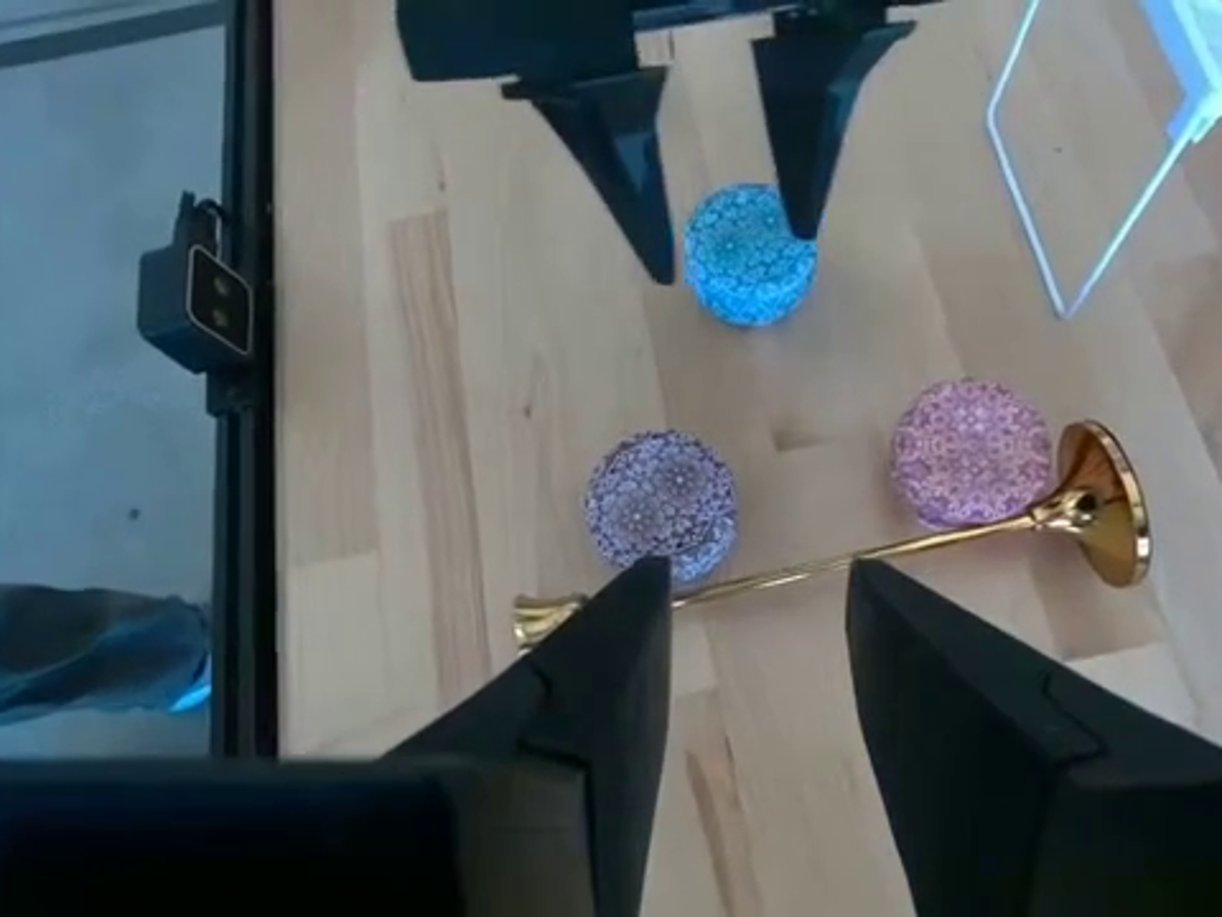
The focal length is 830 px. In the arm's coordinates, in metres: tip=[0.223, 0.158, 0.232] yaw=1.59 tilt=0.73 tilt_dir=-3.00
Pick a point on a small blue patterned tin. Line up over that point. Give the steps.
Small blue patterned tin: pixel (749, 263)
Spot straight below the gripper: (779, 712)
Offset right in the picture ~ -0.007 m
Offset up in the picture ~ 0.190 m
Picture right, in the arm's axes = (cos(yaw), sin(yaw)) = (cos(1.59), sin(1.59)) = (-0.019, 1.000)
Picture up, in the arm's axes = (-sin(yaw), cos(yaw)) = (-1.000, -0.019)
Move = offset right * picture right + offset up * picture up = -0.007 * (-0.019, 1.000) + 0.190 * (-1.000, -0.019) = (-0.190, -0.011) m
Goal = tip + move = (0.223, 0.158) + (-0.190, -0.011) = (0.033, 0.147) m
Length of the move = sqrt((-0.190)**2 + (-0.011)**2) = 0.190 m
Already lined up (within 0.02 m)? 0.190 >= 0.02, so no
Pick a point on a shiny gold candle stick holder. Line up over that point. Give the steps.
Shiny gold candle stick holder: pixel (1093, 508)
Spot straight below the gripper: (779, 712)
Offset right in the picture ~ 0.122 m
Offset up in the picture ~ 0.073 m
Picture right, in the arm's axes = (cos(yaw), sin(yaw)) = (cos(1.59), sin(1.59)) = (-0.019, 1.000)
Picture up, in the arm's axes = (-sin(yaw), cos(yaw)) = (-1.000, -0.019)
Move = offset right * picture right + offset up * picture up = 0.122 * (-0.019, 1.000) + 0.073 * (-1.000, -0.019) = (-0.075, 0.121) m
Goal = tip + move = (0.223, 0.158) + (-0.075, 0.121) = (0.148, 0.279) m
Length of the move = sqrt((-0.075)**2 + 0.121**2) = 0.142 m
Already lined up (within 0.02 m)? 0.142 >= 0.02, so no
